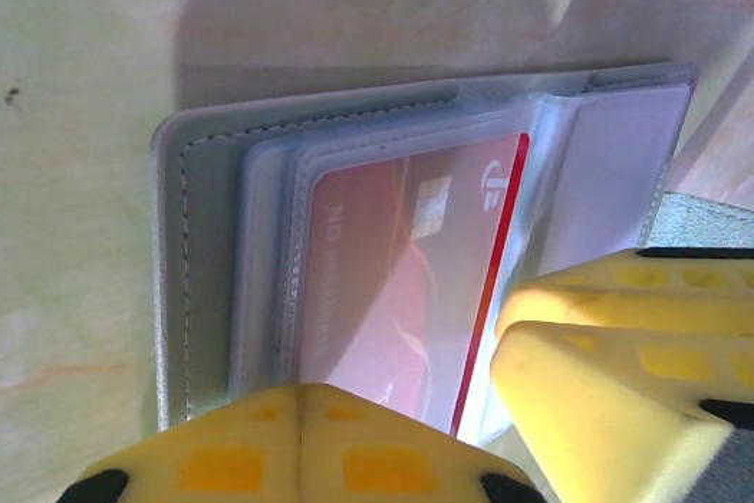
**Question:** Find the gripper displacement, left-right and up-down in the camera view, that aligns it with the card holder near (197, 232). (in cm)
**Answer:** Left by 1.5cm, up by 3.0cm.

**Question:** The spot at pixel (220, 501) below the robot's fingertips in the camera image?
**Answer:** Yes.

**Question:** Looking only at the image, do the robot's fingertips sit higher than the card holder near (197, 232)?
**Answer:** No.

